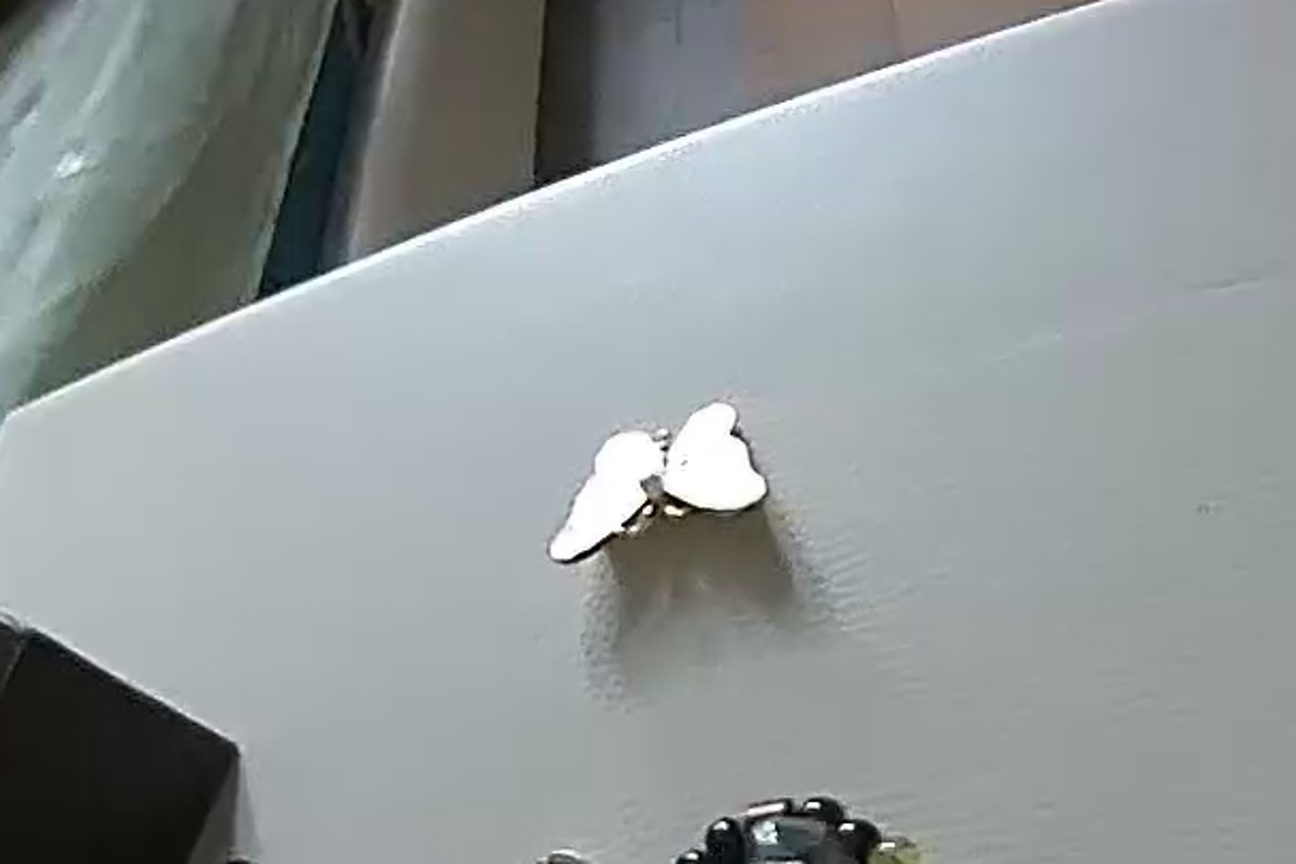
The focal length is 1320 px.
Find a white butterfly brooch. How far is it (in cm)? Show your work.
Position in the image: (645, 476)
Endpoints: (570, 506), (747, 450)
Size in pixels = √((747 - 570)² + (506 - 450)²) = 186 px
Real size ≈ 3.5 cm
Depth = focal length · real size / size in pixels = 1320 · 3.5 / 186 = 24.8 cm
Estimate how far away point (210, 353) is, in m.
0.33
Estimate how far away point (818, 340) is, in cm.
24.3
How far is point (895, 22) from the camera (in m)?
0.94
